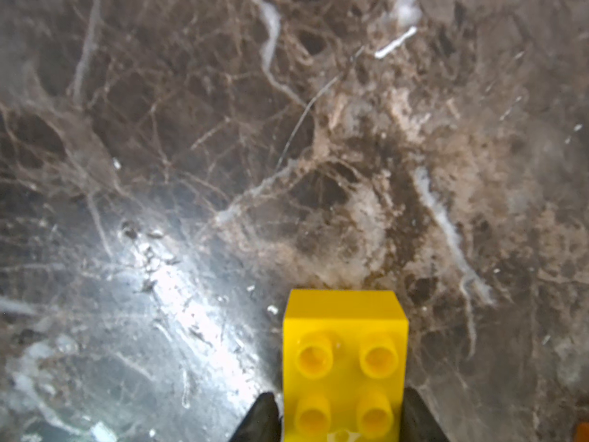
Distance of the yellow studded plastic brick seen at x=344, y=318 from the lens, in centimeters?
8.0 centimeters
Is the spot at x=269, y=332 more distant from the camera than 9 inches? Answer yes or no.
No
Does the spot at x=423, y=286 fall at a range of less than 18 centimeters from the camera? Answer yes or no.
Yes
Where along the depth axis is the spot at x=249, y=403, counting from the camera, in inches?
4.2 inches
